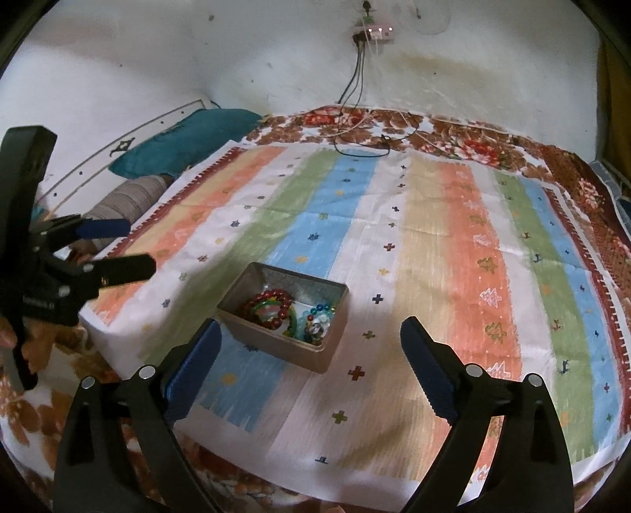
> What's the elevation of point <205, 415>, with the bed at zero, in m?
0.016 m
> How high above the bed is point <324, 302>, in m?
0.016 m
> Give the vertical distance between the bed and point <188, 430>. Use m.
0.018 m
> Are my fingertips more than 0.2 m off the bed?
no
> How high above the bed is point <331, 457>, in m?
0.016 m
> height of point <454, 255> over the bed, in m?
0.000 m
